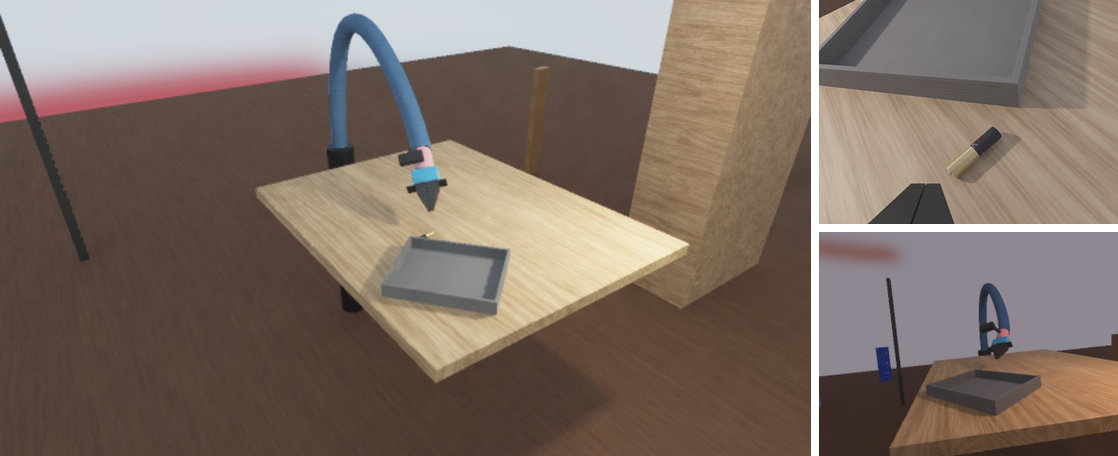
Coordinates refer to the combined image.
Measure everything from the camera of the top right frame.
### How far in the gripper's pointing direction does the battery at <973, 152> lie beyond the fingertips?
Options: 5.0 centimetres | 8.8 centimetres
5.0 centimetres

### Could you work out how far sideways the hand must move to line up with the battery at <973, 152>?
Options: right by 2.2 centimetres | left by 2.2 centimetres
right by 2.2 centimetres

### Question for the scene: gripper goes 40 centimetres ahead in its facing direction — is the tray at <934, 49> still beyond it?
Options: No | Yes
No

